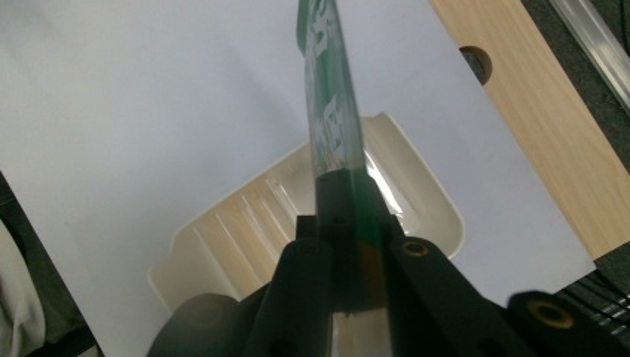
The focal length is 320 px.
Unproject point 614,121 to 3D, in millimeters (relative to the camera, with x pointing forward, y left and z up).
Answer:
(1032, -964, 183)

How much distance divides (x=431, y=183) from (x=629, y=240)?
26.5cm

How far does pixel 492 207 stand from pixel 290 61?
261 millimetres

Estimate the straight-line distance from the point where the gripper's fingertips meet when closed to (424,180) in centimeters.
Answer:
19.8

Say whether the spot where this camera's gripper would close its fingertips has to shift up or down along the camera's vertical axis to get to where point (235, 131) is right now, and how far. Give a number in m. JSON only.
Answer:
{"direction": "up", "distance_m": 0.057}

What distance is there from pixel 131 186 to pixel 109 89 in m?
0.110

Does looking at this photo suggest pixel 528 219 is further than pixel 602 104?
No

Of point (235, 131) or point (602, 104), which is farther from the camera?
point (602, 104)

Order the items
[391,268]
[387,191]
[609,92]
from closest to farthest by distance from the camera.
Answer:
[391,268] < [387,191] < [609,92]

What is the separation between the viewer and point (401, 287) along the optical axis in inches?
2.63

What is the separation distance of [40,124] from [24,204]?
0.094 metres

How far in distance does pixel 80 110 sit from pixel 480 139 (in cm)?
43.6

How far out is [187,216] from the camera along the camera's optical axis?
0.352 meters

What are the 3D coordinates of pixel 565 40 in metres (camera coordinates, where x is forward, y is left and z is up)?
(1.011, -0.792, 0.433)

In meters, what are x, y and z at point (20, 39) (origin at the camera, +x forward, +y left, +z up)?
(0.362, 0.331, 0.156)

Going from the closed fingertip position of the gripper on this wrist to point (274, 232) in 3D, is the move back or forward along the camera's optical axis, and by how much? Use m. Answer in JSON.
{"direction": "forward", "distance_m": 0.230}

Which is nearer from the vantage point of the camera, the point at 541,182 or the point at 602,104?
the point at 541,182

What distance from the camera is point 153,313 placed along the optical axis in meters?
0.357

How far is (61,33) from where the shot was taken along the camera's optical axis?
1.177 feet

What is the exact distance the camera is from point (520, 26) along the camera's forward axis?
13.79 inches

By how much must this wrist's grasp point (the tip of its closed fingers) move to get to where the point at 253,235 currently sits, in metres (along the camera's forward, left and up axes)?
(0.232, 0.074, -0.055)

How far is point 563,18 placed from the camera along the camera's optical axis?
1007 millimetres

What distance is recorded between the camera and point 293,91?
0.344 metres

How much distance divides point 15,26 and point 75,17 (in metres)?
0.070

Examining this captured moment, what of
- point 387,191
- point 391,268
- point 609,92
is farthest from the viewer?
point 609,92

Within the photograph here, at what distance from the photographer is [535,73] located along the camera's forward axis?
351mm

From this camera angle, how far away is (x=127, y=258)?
0.358 metres
